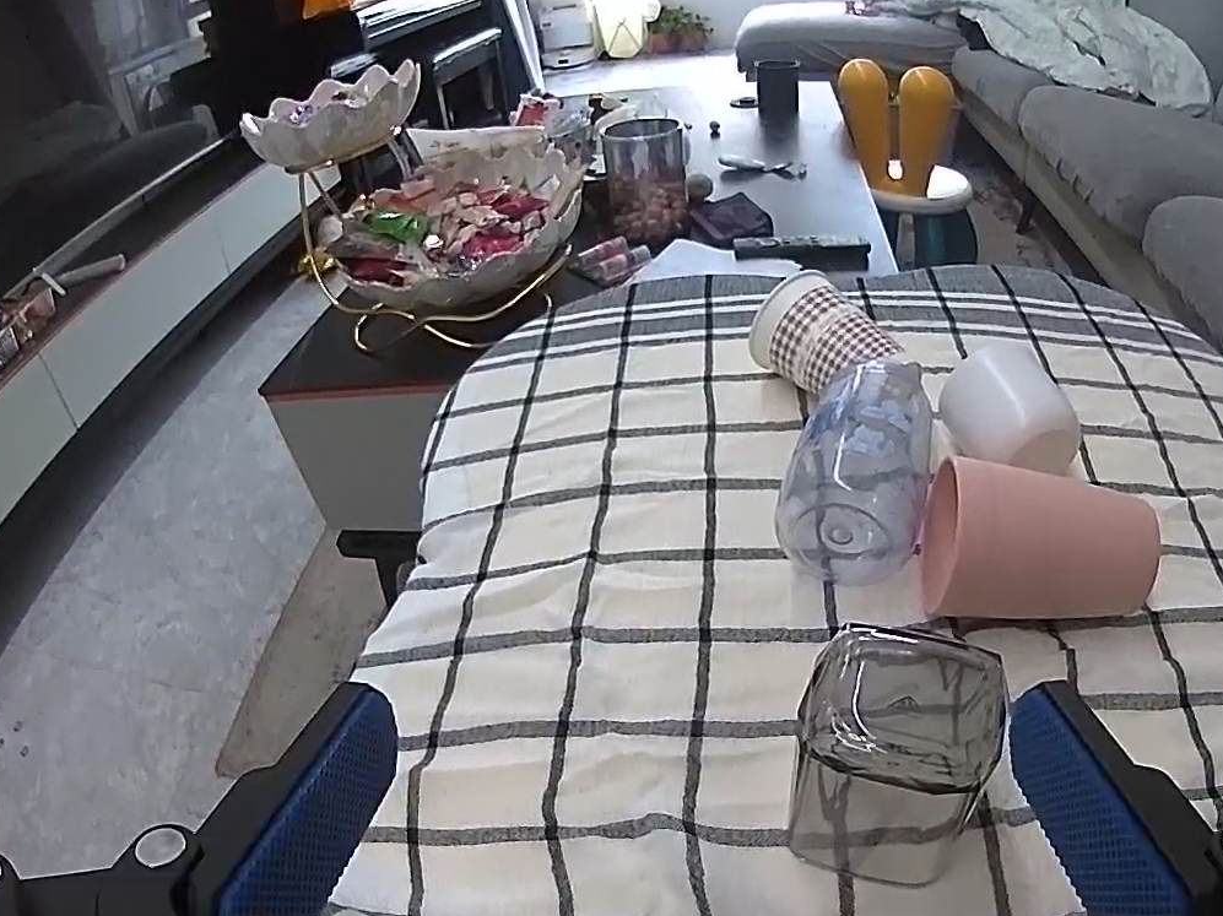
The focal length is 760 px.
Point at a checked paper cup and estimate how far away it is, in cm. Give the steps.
Location: (817, 343)
Edges: (788, 380), (854, 306)
Size in the image = √((854 - 788)² + (380 - 306)²) = 99 px
True size ≈ 6.2 cm
Distance from the camera = focal length × true size / size in the image = 760 × 6.2 / 99 = 47.6 cm
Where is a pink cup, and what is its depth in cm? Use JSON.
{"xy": [1038, 540], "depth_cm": 30.5}
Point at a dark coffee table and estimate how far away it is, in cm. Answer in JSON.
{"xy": [811, 184], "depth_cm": 104.2}
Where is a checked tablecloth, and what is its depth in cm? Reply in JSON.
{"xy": [590, 576], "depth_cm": 38.3}
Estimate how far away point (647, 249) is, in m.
0.846
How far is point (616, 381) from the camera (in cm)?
51.4
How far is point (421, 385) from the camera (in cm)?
70.5
